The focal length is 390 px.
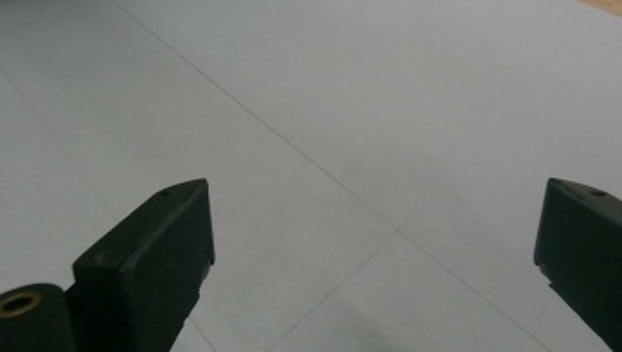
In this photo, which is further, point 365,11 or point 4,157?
point 365,11

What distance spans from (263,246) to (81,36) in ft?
0.73

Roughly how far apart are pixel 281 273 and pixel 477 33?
243mm

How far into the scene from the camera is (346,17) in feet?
1.02

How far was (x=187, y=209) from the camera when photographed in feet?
0.28

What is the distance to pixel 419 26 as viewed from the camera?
303 millimetres

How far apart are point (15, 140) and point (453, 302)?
0.24 meters

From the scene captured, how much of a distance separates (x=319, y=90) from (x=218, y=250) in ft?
0.41

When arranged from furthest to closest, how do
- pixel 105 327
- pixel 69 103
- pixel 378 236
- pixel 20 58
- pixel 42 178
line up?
1. pixel 20 58
2. pixel 69 103
3. pixel 42 178
4. pixel 378 236
5. pixel 105 327

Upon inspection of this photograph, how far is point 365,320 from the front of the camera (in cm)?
16.1

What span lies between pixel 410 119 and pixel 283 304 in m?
0.14

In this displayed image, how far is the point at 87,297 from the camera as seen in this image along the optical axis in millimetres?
66

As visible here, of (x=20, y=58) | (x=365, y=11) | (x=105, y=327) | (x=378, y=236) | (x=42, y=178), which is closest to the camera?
(x=105, y=327)

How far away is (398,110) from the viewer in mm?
242

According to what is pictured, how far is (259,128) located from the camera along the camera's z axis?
0.23m

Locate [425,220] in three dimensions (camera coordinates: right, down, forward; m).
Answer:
(0.057, 0.022, 0.192)

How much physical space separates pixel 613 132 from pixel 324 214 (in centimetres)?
18.9

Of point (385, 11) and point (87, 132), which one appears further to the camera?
point (385, 11)

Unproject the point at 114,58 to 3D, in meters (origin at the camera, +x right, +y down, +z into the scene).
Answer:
(-0.134, -0.081, 0.276)

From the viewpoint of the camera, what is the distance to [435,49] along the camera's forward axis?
0.28 metres

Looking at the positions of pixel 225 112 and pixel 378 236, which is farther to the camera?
pixel 225 112

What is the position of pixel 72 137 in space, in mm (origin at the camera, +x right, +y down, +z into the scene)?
(-134, -22, 228)

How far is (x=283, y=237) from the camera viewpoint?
0.613 feet
